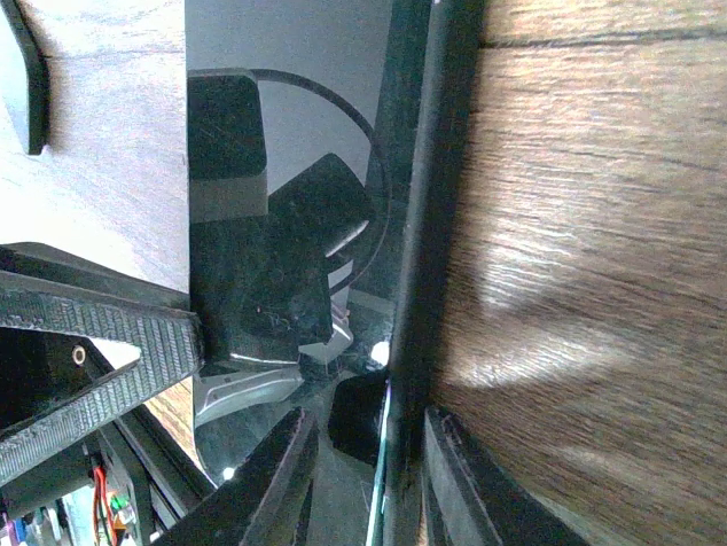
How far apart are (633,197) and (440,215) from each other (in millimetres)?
30

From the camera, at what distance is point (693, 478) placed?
0.209ft

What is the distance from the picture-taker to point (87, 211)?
0.256m

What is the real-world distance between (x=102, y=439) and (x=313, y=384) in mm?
282

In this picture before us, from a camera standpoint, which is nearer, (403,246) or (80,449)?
(403,246)

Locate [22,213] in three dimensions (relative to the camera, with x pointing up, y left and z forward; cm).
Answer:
(5.5, 31.8, 41.2)

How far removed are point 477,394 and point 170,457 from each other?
0.245 metres

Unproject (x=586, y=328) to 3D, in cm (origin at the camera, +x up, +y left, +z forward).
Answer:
(-0.9, -3.5, 7.0)

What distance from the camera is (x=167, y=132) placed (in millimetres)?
159

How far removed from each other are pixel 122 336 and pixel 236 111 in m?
0.064

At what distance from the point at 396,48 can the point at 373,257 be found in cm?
3.8

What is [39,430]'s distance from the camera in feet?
0.372

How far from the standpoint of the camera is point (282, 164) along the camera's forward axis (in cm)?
9.9

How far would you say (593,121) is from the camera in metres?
0.063

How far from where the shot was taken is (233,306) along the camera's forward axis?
0.389 feet

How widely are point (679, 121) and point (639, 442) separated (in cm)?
4.7

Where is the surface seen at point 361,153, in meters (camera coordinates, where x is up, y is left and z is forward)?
(0.023, 0.000, 0.085)

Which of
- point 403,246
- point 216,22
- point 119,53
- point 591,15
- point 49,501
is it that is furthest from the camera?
point 49,501

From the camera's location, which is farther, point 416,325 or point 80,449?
point 80,449

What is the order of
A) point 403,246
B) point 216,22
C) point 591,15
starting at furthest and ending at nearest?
point 216,22 → point 403,246 → point 591,15

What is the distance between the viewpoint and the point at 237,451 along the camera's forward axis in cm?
12.9

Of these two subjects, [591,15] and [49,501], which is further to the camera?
[49,501]

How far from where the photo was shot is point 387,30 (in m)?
0.076
